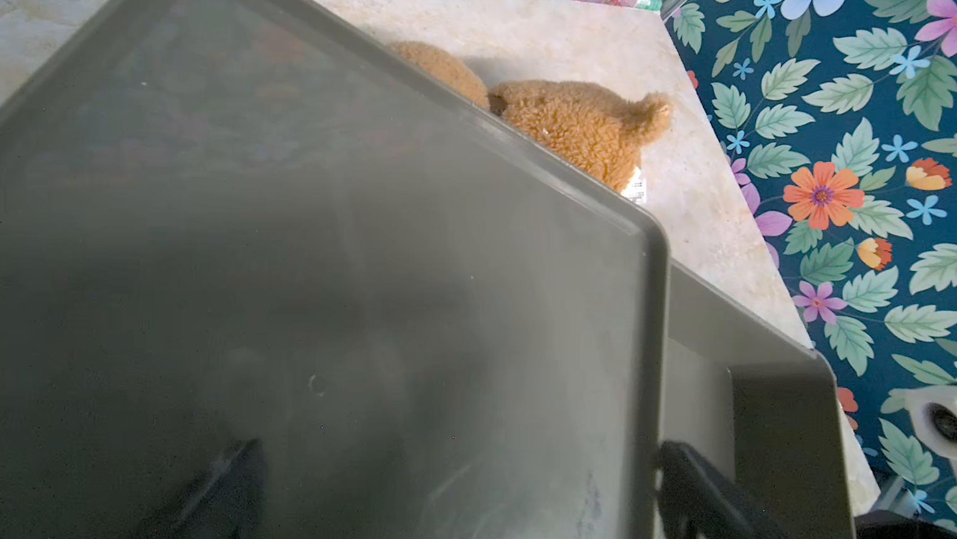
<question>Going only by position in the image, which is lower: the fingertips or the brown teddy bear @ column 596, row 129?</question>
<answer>The fingertips</answer>
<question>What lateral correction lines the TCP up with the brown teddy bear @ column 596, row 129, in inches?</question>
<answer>Right 3.7 inches</answer>
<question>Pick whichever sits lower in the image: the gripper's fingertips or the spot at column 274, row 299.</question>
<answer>The gripper's fingertips</answer>
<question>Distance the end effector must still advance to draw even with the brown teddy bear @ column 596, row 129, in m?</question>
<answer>0.238 meters</answer>
